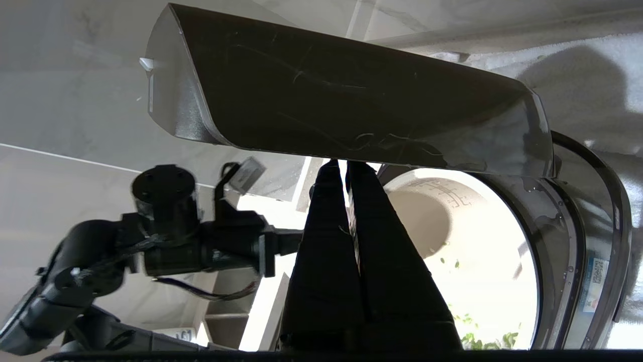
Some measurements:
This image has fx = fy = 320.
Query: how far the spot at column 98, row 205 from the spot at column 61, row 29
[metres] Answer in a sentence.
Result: A string stretched from the spot at column 98, row 205 to the spot at column 61, row 29 would measure 0.795 m.
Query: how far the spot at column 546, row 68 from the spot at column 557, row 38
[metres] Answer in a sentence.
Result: A string stretched from the spot at column 546, row 68 to the spot at column 557, row 38 would measure 0.039 m.
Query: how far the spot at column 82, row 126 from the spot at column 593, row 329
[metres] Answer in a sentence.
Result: A string stretched from the spot at column 82, row 126 to the spot at column 593, row 329 would measure 0.771 m.
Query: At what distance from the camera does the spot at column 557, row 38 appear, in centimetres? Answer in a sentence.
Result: The spot at column 557, row 38 lies at roughly 41.7 cm from the camera.
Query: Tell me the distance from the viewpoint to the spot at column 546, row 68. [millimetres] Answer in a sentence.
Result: From the lens, the spot at column 546, row 68 is about 421 mm away.
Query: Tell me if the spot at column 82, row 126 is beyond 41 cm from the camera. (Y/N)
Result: Y
